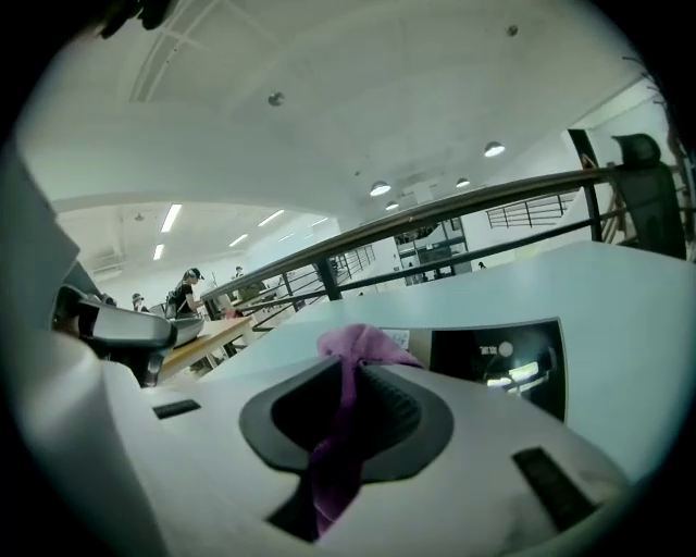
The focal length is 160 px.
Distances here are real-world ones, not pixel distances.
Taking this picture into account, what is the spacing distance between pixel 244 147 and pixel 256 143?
24.0cm

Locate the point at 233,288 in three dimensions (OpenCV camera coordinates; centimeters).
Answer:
(-92.2, 11.4, 116.1)

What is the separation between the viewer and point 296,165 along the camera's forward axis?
298.9 centimetres

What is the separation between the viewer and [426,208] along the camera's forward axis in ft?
1.889

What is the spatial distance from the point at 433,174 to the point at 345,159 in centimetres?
333.7

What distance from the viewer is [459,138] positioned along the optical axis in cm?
318.2

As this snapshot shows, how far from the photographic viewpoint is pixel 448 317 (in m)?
0.296

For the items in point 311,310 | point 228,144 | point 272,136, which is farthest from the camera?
point 272,136

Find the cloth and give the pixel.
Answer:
[359,345]

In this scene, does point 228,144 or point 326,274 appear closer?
point 326,274

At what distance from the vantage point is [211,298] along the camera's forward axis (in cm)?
131.8

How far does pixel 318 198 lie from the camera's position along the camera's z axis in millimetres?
3942

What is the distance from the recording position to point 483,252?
551mm

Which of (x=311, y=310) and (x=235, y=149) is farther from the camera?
(x=235, y=149)

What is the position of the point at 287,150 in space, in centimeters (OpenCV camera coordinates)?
(-118.9, -244.3, 267.5)

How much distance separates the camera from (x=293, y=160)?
9.461 feet

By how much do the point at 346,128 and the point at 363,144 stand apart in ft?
2.231

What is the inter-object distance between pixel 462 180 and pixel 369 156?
3.630m
